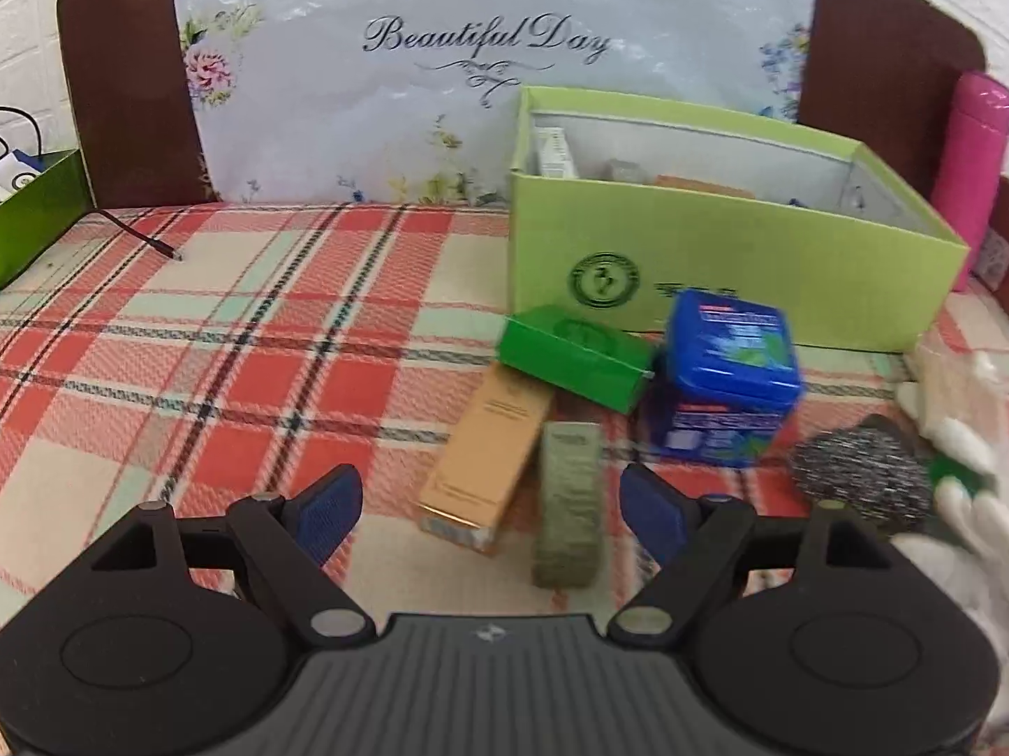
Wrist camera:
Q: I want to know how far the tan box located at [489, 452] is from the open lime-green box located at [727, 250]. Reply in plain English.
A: The tan box located at [489, 452] and the open lime-green box located at [727, 250] sit about 15.1 centimetres from each other.
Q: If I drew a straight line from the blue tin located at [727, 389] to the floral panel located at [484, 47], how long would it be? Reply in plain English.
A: A string stretched from the blue tin to the floral panel would measure 28.2 centimetres.
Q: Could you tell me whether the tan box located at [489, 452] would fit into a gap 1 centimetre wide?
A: Nope.
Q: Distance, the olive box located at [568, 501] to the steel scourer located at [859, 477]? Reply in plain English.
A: The direct distance between the olive box located at [568, 501] and the steel scourer works out to 12.7 centimetres.
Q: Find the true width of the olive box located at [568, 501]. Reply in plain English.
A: Measured across, the olive box located at [568, 501] comes to 2.4 centimetres.
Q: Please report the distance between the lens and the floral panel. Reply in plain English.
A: From the viewpoint of this photo, the floral panel is 32.3 centimetres away.
